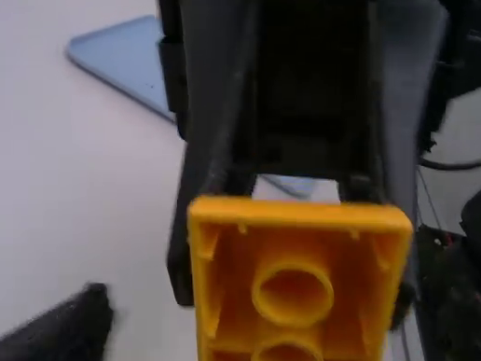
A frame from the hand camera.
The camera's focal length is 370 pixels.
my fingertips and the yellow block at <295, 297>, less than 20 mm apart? No
